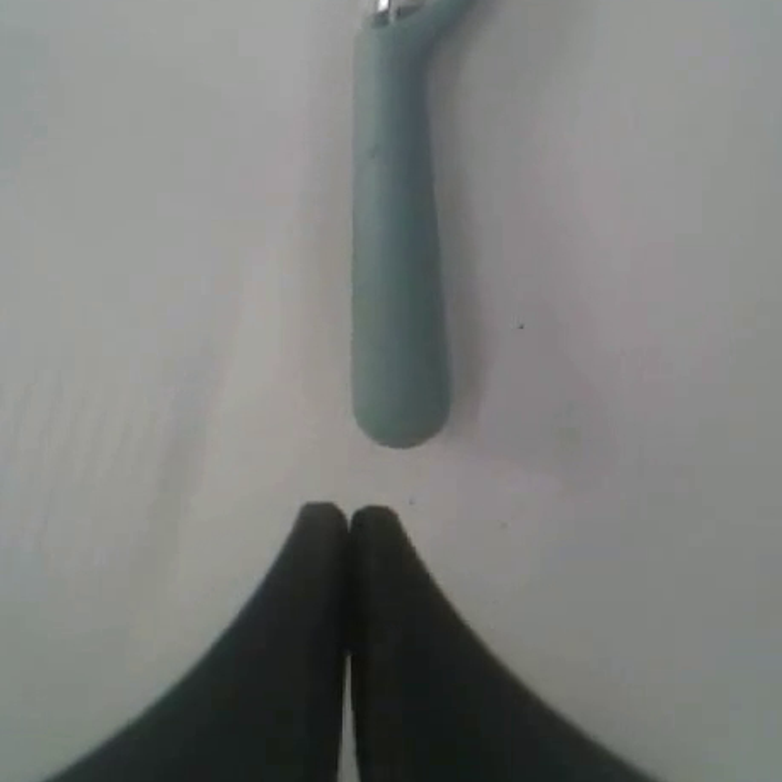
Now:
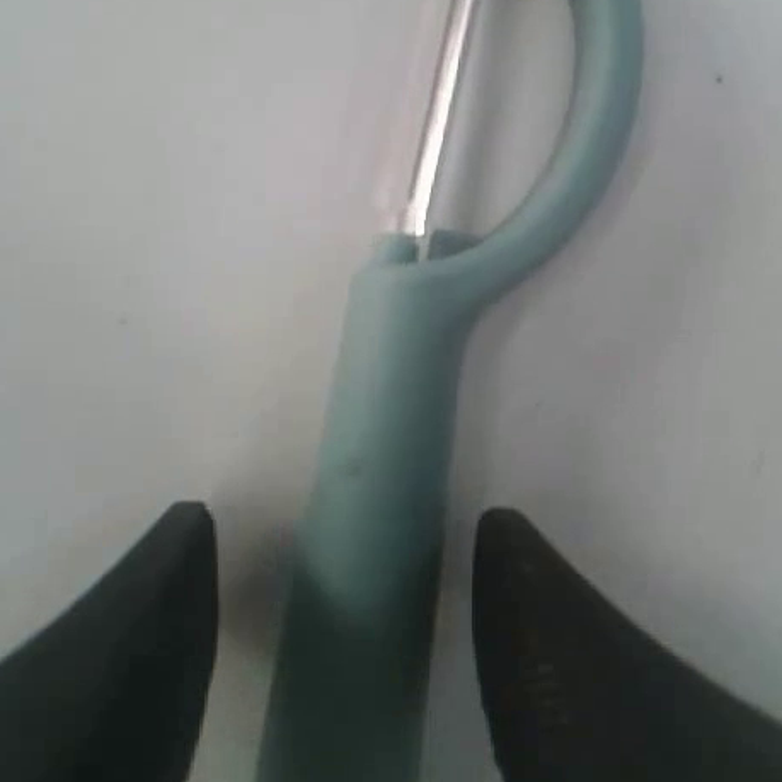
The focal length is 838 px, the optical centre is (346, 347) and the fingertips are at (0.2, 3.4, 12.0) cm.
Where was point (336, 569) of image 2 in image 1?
[380, 218]
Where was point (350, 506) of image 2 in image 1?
[376, 175]
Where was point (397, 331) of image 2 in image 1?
[384, 70]
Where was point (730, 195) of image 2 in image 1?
out of view
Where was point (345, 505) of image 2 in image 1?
[373, 174]
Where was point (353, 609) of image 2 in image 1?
[394, 237]
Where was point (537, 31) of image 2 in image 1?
out of view
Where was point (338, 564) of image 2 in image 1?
[380, 215]
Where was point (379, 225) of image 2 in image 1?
[363, 13]
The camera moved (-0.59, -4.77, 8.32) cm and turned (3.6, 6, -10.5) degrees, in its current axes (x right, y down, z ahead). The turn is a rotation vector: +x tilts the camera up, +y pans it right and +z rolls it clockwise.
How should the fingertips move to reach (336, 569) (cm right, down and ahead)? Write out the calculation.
In image 1: (380, 218)
Lens distortion: small
Without the rotation = (380, 218) rotated by (-3.6, -6, 10.5) degrees = (311, 271)
Disparity in y = 271 − 569 = -298 px
Pixels from centre = 271 − 347 = -76 px
Depth = (focal length × move down − pixels from centre × move ahead) ÷ disparity = (838 × (-4.77) − (-76) × 8.32) ÷ (-298) = (-3997.26 − (-632.32)) ÷ (-298) = -3364.94 ÷ (-298) = 11.3 cm
Right of the camera = (x − centre x) × depth ÷ focal length = (336 − 346) × 11.3 ÷ 838 = -0.1 cm
Down from the camera = (y − centre y) × depth ÷ focal length = (569 − 347) × 11.3 ÷ 838 = 3.0 cm
Offset = (right, down, depth) − fingertips = (-0.1, 3.0, 11.3) − (0.2, 3.4, 12.0) = (-0.3, -0.4, -0.7) cm
Is that point where the fingertips would close? yes
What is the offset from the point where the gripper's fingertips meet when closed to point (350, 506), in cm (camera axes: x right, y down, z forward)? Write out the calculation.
In image 1: (376, 175)
Lens distortion: small
Without the rotation = (376, 175) rotated by (-3.6, -6, 10.5) degrees = (315, 229)
Disparity in y = 229 − 506 = -277 px
Pixels from centre = 229 − 347 = -118 px
Depth = (focal length × move down − pixels from centre × move ahead) ÷ disparity = (838 × (-4.77) − (-118) × 8.32) ÷ (-277) = (-3997.26 − (-981.76)) ÷ (-277) = -3015.5 ÷ (-277) = 10.9 cm
Right of the camera = (x − centre x) × depth ÷ focal length = (350 − 346) × 10.9 ÷ 838 = 0.1 cm
Down from the camera = (y − centre y) × depth ÷ focal length = (506 − 347) × 10.9 ÷ 838 = 2.1 cm
Offset = (right, down, depth) − fingertips = (0.1, 2.1, 10.9) − (0.2, 3.4, 12.0) = (-0.1, -1.3, -1.1) cm
Is that point where the fingertips would close? maybe
